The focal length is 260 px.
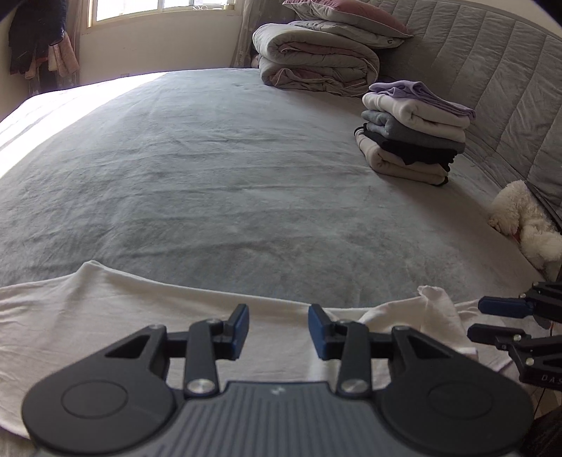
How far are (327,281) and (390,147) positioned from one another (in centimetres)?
32.5

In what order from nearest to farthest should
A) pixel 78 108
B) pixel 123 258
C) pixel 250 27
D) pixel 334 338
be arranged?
pixel 334 338
pixel 123 258
pixel 78 108
pixel 250 27

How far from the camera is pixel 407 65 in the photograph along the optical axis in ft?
2.748

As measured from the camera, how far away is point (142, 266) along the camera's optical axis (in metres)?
0.253

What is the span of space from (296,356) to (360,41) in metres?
1.190

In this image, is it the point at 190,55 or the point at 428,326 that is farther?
the point at 190,55

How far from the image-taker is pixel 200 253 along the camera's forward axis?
0.278 metres

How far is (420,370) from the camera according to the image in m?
0.060

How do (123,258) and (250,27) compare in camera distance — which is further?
(250,27)

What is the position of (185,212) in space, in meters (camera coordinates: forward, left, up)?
(0.323, 0.118, 0.046)

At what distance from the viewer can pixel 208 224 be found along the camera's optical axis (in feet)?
1.021

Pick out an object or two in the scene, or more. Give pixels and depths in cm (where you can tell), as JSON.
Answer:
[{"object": "white garment", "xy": [105, 309], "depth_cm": 20.4}, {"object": "pillow", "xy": [350, 15]}, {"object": "white plush toy", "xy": [523, 221]}, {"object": "quilted headboard", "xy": [492, 81]}]

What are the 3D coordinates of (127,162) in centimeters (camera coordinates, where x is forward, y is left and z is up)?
(39.6, 26.7, 15.1)

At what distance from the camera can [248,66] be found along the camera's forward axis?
1.895 meters

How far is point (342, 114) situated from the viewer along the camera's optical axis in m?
0.725

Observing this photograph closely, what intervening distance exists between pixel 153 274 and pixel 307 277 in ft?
0.527

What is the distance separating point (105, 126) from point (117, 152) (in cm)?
20.8

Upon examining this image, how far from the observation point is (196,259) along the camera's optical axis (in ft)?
0.893
